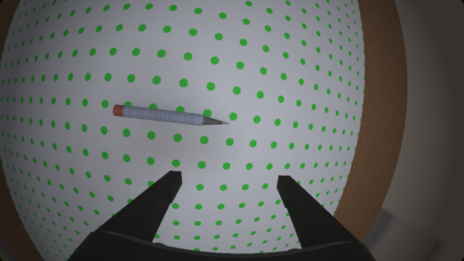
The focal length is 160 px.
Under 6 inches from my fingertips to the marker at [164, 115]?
yes
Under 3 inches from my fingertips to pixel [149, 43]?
no
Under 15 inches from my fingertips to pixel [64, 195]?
yes
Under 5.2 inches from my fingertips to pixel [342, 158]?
no
